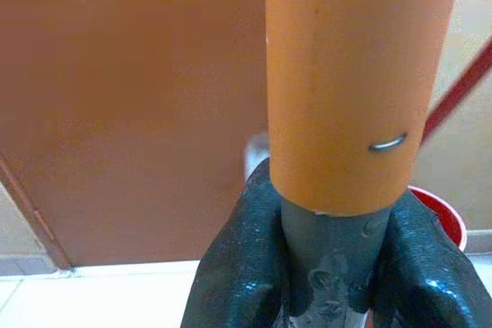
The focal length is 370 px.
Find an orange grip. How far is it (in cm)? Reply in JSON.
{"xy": [357, 16], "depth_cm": 5.2}
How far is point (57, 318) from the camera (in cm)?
88.0
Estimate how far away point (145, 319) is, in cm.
86.2
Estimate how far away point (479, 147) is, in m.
0.836
